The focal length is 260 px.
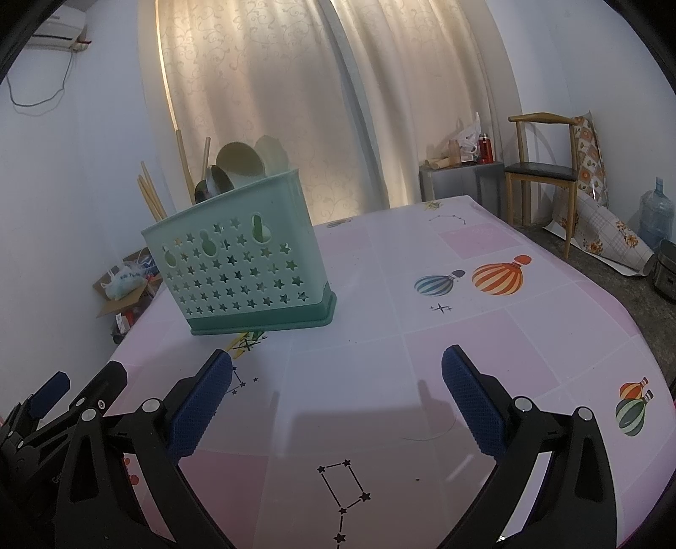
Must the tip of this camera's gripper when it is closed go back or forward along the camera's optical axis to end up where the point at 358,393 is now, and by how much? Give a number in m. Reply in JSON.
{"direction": "forward", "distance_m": 0.041}

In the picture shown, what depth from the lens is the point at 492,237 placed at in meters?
0.317

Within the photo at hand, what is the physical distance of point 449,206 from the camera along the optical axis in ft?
1.540

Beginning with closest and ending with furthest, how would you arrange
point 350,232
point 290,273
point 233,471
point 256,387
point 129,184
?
point 233,471, point 256,387, point 290,273, point 350,232, point 129,184

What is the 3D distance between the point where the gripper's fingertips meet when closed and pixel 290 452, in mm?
80

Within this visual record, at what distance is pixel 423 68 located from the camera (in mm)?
1189

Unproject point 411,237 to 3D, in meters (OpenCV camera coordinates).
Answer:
(0.116, -0.064, 0.383)

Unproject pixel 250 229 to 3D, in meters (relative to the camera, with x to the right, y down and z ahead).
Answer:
(-0.072, -0.042, 0.209)

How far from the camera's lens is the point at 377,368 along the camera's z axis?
0.611 ft

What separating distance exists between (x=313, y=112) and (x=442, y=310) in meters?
1.544

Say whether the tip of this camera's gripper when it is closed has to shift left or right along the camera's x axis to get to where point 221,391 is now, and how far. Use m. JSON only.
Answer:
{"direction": "left", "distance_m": 0.047}

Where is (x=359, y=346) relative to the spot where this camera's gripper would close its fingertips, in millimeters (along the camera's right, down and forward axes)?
(19, 21, 83)

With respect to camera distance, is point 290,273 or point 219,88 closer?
point 290,273

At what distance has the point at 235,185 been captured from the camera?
22.5 centimetres

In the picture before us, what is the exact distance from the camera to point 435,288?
10.02 inches

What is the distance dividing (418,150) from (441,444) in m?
1.659

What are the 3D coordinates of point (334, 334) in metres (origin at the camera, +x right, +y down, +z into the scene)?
(-0.001, 0.051, 0.234)

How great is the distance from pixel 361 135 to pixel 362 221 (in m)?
1.190

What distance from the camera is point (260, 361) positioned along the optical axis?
0.224 metres

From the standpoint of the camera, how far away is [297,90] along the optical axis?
126.4 cm

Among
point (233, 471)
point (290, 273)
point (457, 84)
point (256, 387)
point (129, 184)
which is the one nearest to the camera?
point (233, 471)

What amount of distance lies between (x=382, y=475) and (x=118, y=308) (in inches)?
54.77

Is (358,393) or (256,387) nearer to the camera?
(358,393)

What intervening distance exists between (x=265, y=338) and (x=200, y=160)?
1595 millimetres

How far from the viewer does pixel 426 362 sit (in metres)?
0.178

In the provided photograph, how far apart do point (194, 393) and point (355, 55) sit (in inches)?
67.21

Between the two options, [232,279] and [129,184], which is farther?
[129,184]
